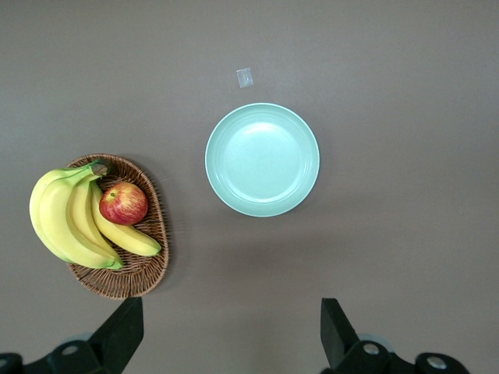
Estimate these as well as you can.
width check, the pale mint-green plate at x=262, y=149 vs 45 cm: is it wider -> No.
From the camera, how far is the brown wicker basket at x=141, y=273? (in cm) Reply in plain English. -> I'd say 59 cm.
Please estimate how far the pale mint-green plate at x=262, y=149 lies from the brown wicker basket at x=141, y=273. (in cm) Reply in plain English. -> It comes to 33 cm.
